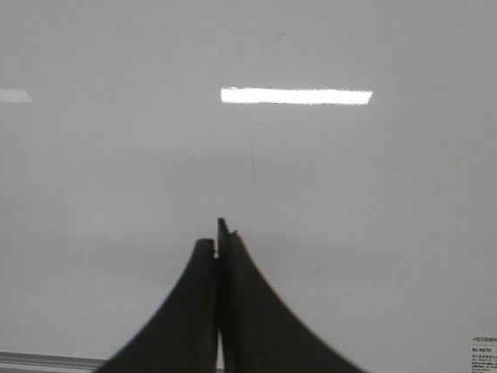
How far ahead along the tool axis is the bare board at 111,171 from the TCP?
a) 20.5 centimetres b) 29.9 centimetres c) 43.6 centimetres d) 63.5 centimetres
a
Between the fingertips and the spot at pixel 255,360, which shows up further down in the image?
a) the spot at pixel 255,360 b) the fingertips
a
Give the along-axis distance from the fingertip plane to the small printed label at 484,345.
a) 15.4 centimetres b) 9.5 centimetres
a
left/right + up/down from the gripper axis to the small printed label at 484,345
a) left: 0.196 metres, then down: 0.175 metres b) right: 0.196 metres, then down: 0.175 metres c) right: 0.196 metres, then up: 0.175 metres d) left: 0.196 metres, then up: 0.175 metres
b
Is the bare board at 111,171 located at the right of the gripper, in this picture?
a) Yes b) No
b
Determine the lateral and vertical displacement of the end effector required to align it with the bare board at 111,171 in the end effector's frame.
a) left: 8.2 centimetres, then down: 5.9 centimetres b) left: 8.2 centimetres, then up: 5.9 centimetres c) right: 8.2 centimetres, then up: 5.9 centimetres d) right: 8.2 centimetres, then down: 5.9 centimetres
a
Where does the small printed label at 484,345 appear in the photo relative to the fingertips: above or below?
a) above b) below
b
